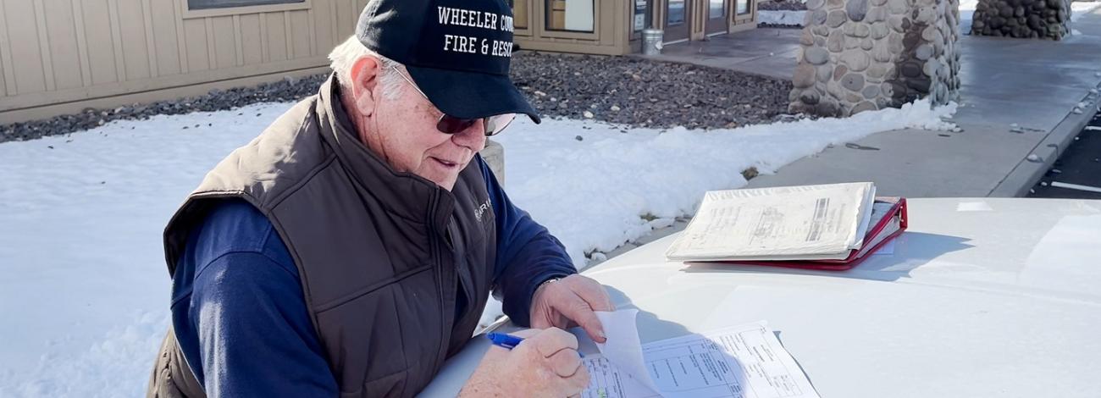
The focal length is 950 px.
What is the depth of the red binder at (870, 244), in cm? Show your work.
Opposite edges: (744, 263), (904, 198)
Physical size ≈ 36.8 cm
Apparent size = √((904 − 744)² + (263 − 198)²) = 173 px
Depth = focal length × physical size ÷ apparent size = 950 × 36.8 ÷ 173 = 202.1 cm
